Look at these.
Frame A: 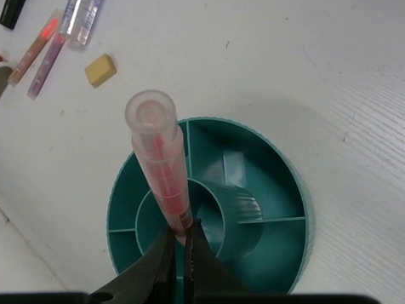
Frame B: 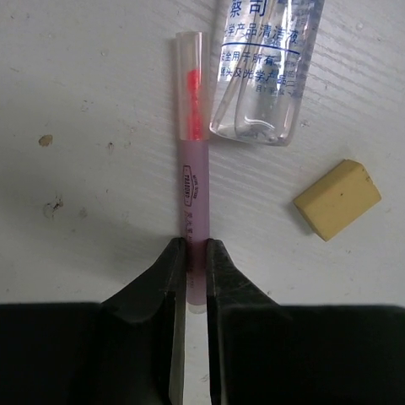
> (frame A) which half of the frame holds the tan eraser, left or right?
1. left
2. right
1
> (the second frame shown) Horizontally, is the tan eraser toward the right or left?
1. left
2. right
2
